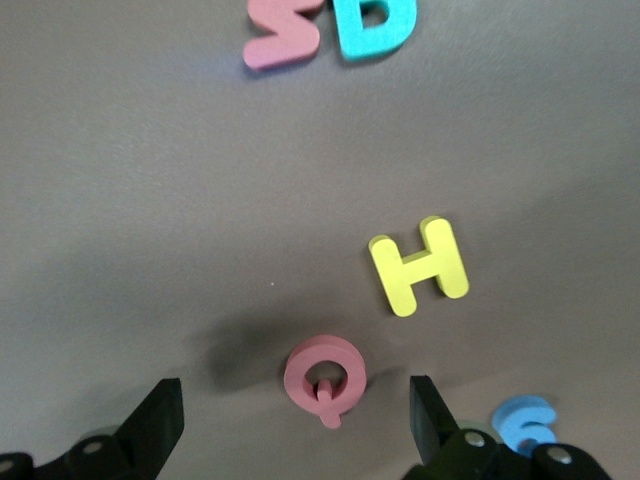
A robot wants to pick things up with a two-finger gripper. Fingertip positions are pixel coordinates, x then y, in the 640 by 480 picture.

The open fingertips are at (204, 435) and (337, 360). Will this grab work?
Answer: No

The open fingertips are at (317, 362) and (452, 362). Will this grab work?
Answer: No

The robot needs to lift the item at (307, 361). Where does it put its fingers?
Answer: [[257, 375], [392, 373]]

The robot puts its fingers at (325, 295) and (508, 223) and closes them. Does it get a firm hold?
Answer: Yes

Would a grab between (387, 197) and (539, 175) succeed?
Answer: No

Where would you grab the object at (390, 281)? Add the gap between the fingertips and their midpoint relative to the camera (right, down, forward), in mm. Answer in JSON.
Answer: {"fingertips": [[352, 287], [483, 241]], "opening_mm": 52, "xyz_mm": [36, 9, 146]}

